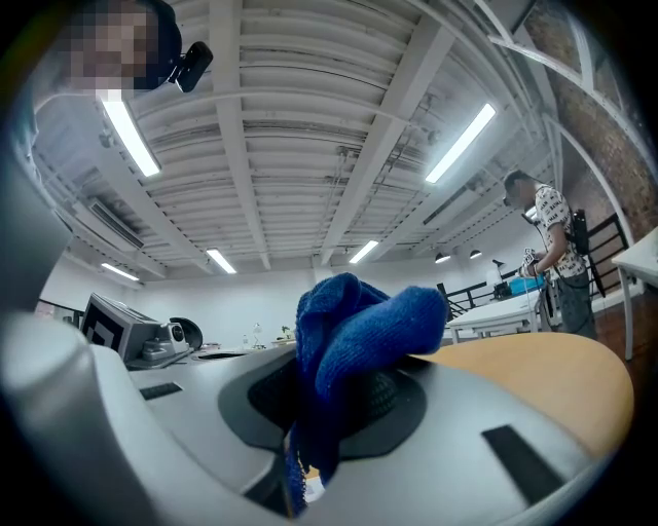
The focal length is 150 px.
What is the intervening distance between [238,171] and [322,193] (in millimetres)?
1275

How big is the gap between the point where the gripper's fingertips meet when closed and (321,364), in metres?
0.032

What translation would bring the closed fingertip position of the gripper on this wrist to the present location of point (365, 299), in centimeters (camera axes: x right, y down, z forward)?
(3.1, -2.9, -1.0)

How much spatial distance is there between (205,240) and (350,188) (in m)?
3.047

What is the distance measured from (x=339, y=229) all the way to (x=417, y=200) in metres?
1.746

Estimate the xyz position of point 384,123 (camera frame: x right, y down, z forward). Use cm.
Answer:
(58.0, -143.9, 125.0)

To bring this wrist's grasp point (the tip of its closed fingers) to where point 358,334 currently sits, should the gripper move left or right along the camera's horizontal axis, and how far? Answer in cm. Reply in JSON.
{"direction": "right", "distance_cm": 2.2}

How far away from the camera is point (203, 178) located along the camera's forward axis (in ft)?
5.218

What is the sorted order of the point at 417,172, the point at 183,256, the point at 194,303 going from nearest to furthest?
the point at 417,172 → the point at 183,256 → the point at 194,303

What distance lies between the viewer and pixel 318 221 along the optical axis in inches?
117.36

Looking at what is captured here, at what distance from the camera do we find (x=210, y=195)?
187.7 centimetres

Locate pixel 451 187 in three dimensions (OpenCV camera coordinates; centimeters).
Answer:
(216.3, -130.1, 214.3)

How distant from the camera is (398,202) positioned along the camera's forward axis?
9.235 feet

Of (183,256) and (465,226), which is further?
(465,226)

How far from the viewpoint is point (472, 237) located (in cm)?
352.6

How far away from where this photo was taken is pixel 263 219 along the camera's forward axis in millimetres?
2606

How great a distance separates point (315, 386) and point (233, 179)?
6.935ft

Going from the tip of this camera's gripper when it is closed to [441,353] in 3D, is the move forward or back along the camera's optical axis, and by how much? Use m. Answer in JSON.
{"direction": "forward", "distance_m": 0.578}

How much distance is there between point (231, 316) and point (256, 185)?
3.058 metres

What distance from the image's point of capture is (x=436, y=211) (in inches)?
113.82

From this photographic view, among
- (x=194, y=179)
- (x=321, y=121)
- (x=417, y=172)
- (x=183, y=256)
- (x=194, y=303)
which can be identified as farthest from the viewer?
(x=194, y=303)

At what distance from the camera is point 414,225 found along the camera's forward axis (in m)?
3.172

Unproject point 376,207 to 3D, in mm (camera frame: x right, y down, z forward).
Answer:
(946, -1068, 2866)

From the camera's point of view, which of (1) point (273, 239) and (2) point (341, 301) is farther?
(1) point (273, 239)

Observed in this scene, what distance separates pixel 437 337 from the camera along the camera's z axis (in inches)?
2.70

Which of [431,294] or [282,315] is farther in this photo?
[282,315]

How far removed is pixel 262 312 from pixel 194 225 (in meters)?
2.422
